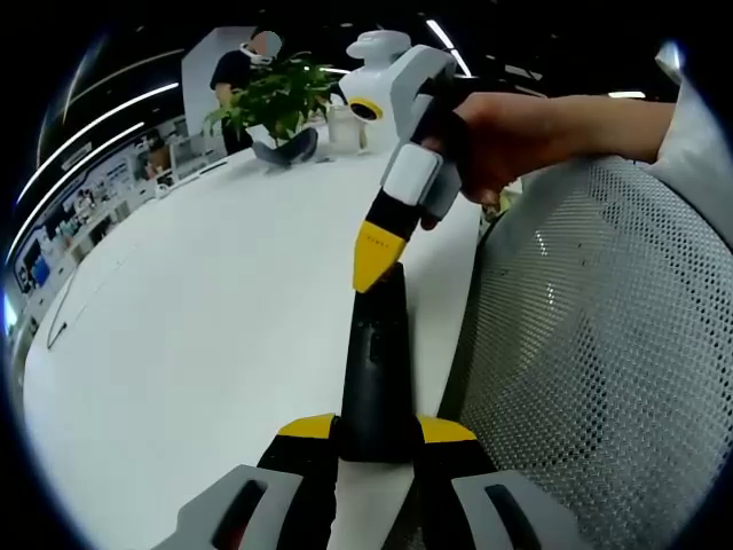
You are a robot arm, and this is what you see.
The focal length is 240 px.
* **Euclidean the white table at (195,332)–the black remote at (376,367):** 0.166 meters
* **the point at (173,343) to the point at (297,130) straight line:** 0.581 meters
* **the point at (340,290) distance from lens:** 0.203 meters
* **the white table at (195,332) distance from viewpoint:** 0.168 meters
* **nearer to lens (the point at (537,319) / the point at (425,142)):** The point at (425,142)
* **measured depth of the point at (187,226):** 0.327 meters
* **shallower of the black remote at (376,367) and the point at (498,262):** The black remote at (376,367)
